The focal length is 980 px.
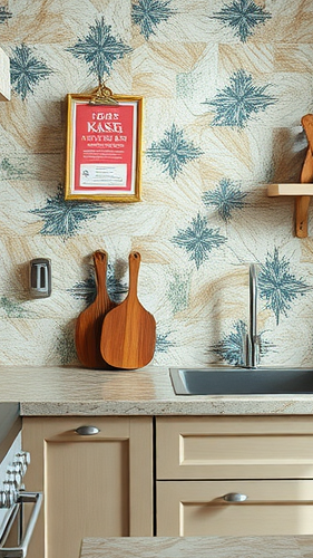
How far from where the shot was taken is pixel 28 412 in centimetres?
282

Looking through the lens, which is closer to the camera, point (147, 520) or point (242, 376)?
point (147, 520)

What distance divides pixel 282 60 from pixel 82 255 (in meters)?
0.99

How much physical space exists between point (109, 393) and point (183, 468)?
32cm

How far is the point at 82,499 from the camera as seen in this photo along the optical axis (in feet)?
9.44

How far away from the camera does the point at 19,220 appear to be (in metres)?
3.49

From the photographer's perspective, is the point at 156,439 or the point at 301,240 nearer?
the point at 156,439

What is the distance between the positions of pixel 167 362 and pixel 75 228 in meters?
0.58

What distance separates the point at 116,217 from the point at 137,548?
208cm

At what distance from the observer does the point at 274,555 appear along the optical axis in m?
1.48

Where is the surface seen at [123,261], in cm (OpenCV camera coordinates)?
(-12, -6, 350)

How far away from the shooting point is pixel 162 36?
349cm

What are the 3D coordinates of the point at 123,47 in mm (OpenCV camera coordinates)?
(-117, -815, 3489)

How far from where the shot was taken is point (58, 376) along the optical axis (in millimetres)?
3263

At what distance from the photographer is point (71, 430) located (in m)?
2.85

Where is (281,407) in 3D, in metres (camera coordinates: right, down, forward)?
(0.36, 0.37, 2.82)

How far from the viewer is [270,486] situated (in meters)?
2.85

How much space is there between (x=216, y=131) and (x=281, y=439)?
3.91ft

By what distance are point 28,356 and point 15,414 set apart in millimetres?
800

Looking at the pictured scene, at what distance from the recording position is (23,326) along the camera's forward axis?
3.50 m

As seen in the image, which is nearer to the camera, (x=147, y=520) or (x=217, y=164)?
(x=147, y=520)
